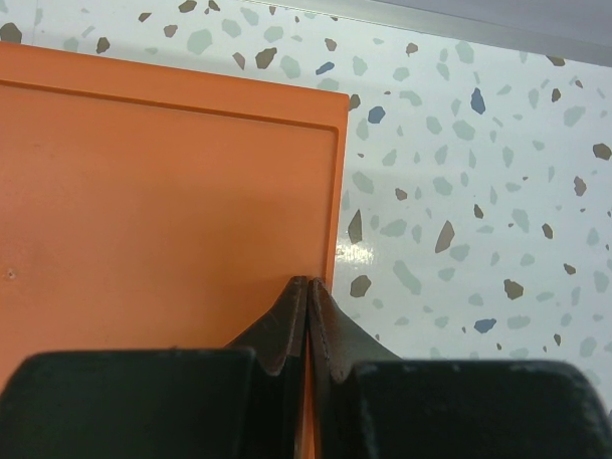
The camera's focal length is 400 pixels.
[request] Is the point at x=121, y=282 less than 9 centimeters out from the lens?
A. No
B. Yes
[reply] A
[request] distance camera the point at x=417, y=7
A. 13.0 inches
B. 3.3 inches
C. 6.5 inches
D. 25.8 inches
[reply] A
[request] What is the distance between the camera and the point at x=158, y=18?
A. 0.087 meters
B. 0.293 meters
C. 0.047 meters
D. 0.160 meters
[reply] B
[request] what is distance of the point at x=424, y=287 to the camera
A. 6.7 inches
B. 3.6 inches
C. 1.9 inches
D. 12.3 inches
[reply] D
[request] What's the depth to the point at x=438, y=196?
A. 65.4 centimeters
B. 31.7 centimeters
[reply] B
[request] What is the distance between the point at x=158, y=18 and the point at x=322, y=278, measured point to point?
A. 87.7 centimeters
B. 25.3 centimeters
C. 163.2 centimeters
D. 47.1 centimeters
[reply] B
